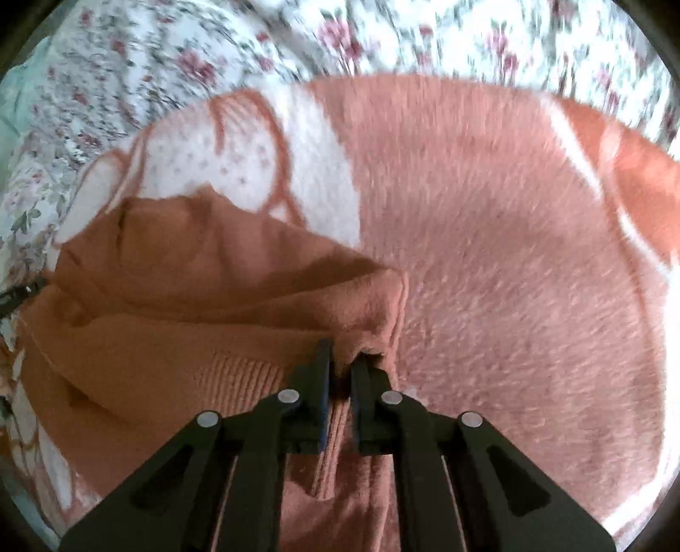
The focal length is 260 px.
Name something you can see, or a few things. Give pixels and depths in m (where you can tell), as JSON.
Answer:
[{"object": "pale teal cloth", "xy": [16, 85]}, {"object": "sweater", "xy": [204, 289], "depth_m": 0.163}, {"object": "blanket", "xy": [511, 276], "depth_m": 0.134}]

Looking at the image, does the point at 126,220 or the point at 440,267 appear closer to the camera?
the point at 440,267

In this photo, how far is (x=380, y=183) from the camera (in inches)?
7.41

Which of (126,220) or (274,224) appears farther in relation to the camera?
(126,220)

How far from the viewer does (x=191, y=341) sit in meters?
0.133

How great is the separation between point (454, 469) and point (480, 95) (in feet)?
0.843

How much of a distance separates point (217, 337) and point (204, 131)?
21.8 centimetres

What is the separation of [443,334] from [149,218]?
24.3 centimetres

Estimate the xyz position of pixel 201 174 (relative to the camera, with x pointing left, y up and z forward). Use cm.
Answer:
(13.8, 10.5, 22.4)

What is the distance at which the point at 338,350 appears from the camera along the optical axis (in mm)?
104

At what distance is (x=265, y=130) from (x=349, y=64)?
0.101m

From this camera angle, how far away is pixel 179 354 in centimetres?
13.0

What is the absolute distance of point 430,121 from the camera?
0.179m

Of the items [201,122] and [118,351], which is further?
[201,122]

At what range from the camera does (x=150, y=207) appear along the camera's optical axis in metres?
0.193

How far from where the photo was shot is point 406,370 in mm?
127

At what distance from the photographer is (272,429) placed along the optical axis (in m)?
0.062

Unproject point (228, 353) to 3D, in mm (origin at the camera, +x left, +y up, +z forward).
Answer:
(57, -40, 124)
